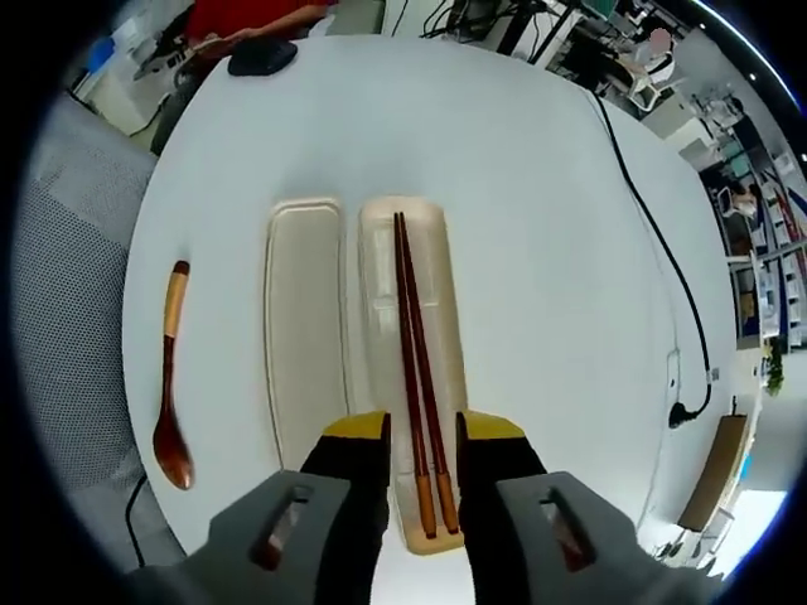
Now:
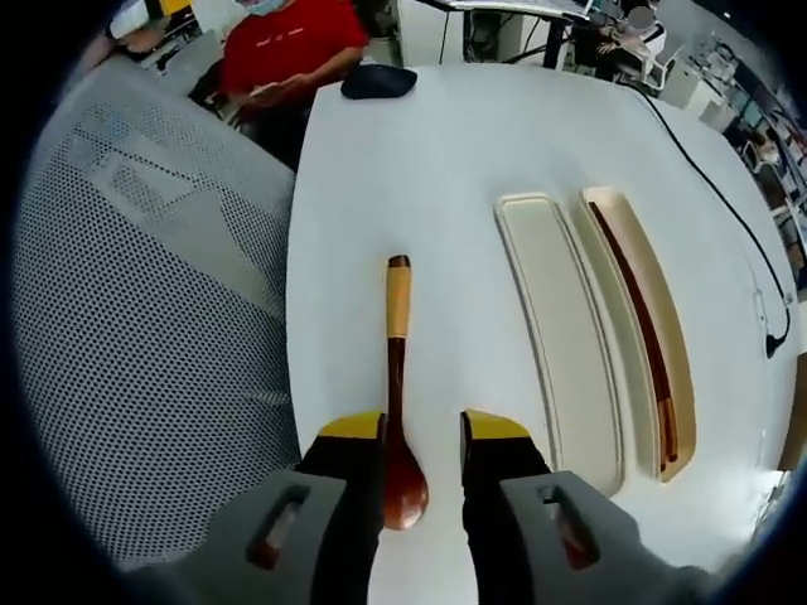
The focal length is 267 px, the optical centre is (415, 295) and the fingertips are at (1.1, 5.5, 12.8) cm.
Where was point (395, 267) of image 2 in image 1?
[176, 273]
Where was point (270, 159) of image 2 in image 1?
[141, 141]
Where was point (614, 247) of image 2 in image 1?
[403, 269]
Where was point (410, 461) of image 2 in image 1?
[176, 438]
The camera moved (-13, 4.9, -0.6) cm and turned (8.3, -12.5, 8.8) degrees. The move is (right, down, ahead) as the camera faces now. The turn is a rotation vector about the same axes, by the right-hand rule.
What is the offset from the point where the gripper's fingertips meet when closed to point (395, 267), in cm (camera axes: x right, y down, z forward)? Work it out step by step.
In image 1: (176, 273)
Lens distortion: too large to triangulate
Estimated depth: about 17.7 cm
Right of the camera = (x - centre x) * depth / focal length = (395 - 415) * 17.7 / 267 = -1.3 cm
Down from the camera = (y - centre y) * depth / focal length = (267 - 295) * 17.7 / 267 = -1.9 cm
From the fingertips = (right, down, depth) - fingertips = (-1.3, -1.9, 17.7) - (1.1, 5.5, 12.8) = (-2.4, -7.4, 4.9) cm
Between the fingers? no
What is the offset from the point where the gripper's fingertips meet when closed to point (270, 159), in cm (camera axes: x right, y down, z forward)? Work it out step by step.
In image 1: (141, 141)
Lens distortion: too large to triangulate
Estimated depth: about 20.5 cm
Right of the camera: about -14.0 cm
Down from the camera: about -13.1 cm
From the fingertips = (right, down, depth) - fingertips = (-14.0, -13.1, 20.5) - (1.1, 5.5, 12.8) = (-15.1, -18.6, 7.7) cm
Between the fingers? no
